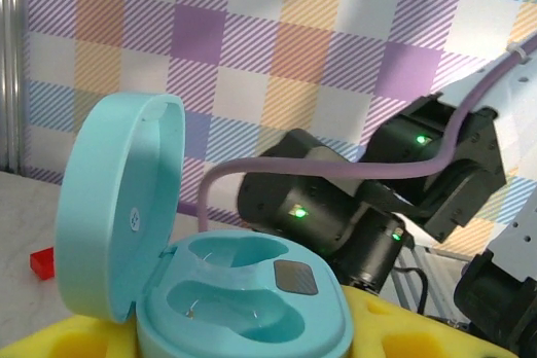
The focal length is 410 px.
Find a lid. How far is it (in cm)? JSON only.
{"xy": [131, 180], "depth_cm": 7.7}
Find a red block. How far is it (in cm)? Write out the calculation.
Position in the image: (42, 260)
Opposite edges: (42, 250), (42, 279)
Span in pixels = 279 - 250 = 29 px
Real span ~ 3.5 cm
Distance from the camera = focal length * real span / span in pixels = 410 * 3.5 / 29 = 49.5 cm
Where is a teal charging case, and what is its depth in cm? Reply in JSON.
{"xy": [241, 312], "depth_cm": 7.5}
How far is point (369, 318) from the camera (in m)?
0.07
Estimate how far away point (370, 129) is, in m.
0.69
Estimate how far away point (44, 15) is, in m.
0.71
